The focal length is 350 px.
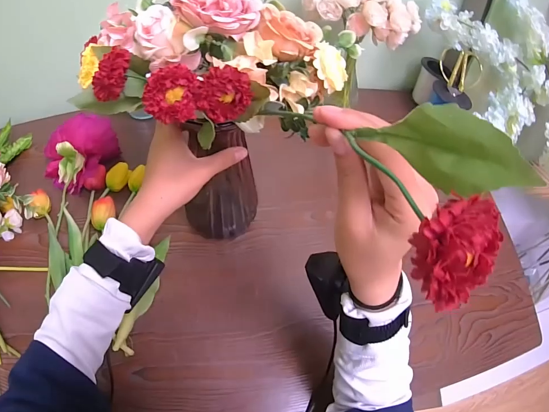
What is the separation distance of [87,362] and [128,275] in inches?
3.59

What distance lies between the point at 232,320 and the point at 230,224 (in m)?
0.12

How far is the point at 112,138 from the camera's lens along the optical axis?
512 millimetres

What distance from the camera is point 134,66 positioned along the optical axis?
25.4 cm

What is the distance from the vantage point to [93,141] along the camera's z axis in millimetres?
490

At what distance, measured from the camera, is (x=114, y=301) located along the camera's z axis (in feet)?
0.91

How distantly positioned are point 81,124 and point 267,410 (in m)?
0.50

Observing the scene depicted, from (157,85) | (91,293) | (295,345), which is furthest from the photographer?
(295,345)

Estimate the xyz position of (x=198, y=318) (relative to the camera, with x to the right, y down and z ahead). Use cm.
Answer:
(-9.3, 14.3, 41.7)

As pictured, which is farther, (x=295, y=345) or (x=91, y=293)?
(x=295, y=345)

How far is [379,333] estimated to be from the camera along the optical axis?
0.26 meters

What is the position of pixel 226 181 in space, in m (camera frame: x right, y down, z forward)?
(-0.056, -0.028, 0.405)

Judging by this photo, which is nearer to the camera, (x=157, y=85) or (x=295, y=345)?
(x=157, y=85)

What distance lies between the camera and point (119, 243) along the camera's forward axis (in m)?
0.29

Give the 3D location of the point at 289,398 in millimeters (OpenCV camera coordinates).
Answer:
(26, 225, 366)

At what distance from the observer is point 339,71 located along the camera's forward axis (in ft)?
0.86

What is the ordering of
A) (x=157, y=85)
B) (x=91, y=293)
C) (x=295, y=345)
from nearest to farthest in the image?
(x=157, y=85), (x=91, y=293), (x=295, y=345)

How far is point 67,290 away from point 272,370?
25.8 cm

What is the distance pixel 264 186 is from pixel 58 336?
0.40 metres

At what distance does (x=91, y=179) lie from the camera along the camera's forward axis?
48.5 cm

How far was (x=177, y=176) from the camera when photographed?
0.32 metres

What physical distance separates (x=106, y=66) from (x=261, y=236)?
0.34 metres
